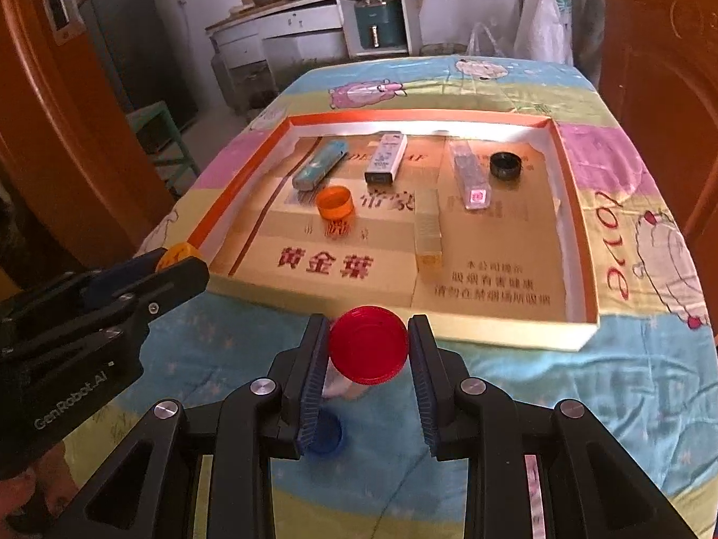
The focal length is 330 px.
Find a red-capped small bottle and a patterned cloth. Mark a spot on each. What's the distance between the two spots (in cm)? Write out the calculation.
Red-capped small bottle: pixel (368, 343), depth ≈ 12.1 cm
Patterned cloth: pixel (617, 407), depth ≈ 13.1 cm
Gap across the image ≈ 15.5 cm
Depth gap = 13.1 - 12.1 = 1.0 cm
Straight-line distance = sqrt(gap across the image^2 + depth gap^2) = sqrt(15.5^2 + 1.0^2) = 15.5 cm
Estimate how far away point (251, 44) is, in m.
1.57
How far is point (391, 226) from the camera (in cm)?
25.4
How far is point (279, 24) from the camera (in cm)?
144.7
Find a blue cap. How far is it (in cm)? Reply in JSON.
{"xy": [327, 433], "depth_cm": 15.8}
